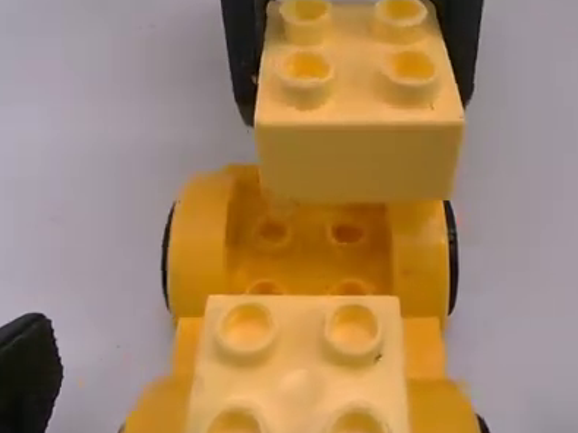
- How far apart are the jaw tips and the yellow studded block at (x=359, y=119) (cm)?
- around 3.8 cm
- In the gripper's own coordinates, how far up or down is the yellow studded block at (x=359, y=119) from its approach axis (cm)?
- up by 3.5 cm
